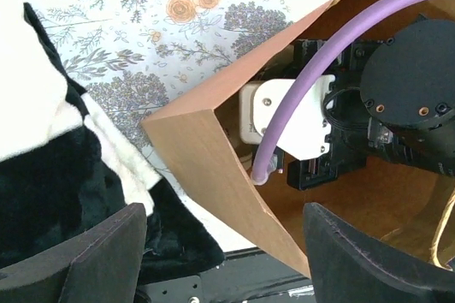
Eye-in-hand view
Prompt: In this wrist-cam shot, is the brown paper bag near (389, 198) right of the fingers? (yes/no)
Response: yes

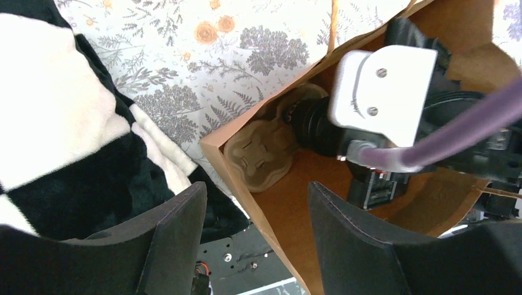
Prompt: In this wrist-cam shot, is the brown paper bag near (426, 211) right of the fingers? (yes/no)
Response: yes

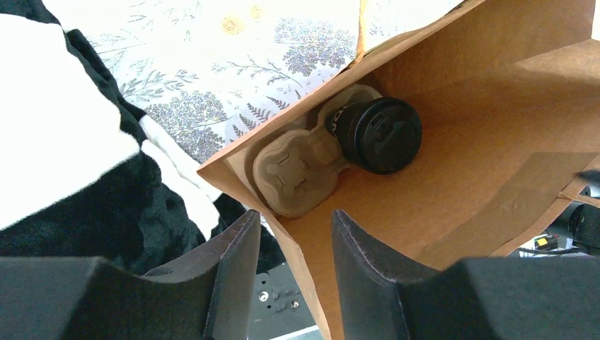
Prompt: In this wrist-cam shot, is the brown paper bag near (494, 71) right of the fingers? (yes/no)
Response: yes

